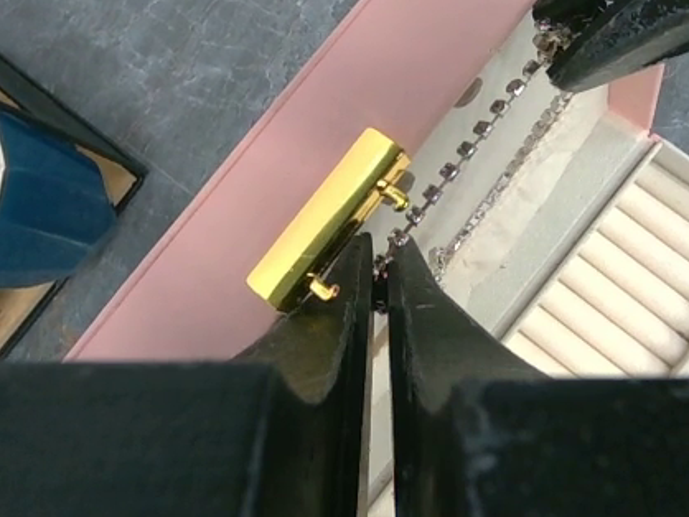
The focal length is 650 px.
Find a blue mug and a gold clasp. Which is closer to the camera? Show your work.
Blue mug: pixel (10, 208), depth ≈ 24.7 cm
Gold clasp: pixel (289, 274), depth ≈ 10.0 cm
Compare the depths: 10.0 < 24.7
Closer: gold clasp
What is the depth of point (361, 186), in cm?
10.3
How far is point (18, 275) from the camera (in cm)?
28.3
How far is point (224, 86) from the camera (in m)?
0.376
